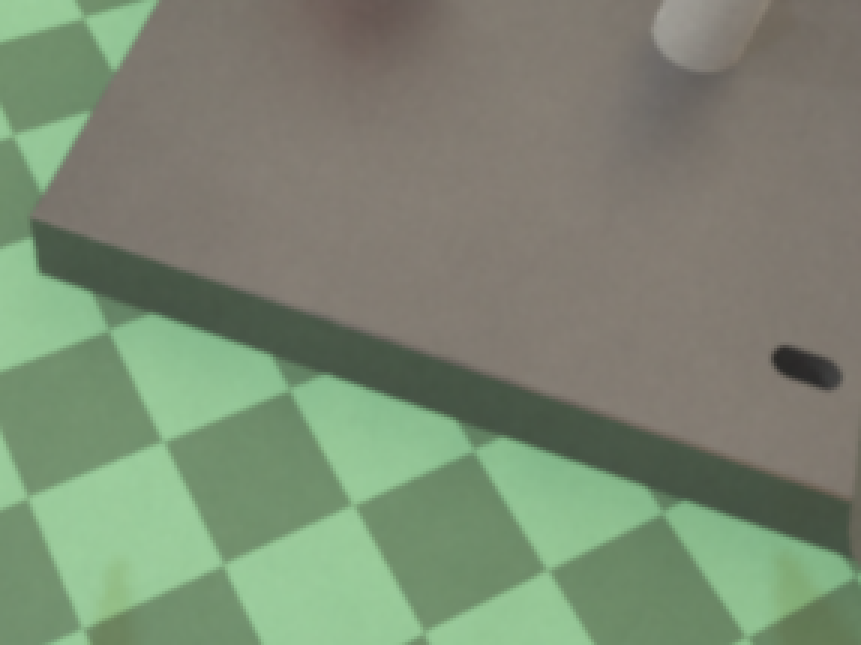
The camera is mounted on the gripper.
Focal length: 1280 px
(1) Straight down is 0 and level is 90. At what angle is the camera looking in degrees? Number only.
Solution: 32
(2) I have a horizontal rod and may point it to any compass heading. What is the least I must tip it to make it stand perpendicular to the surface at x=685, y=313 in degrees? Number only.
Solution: 90
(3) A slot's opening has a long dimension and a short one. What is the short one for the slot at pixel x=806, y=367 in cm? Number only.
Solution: 0.6
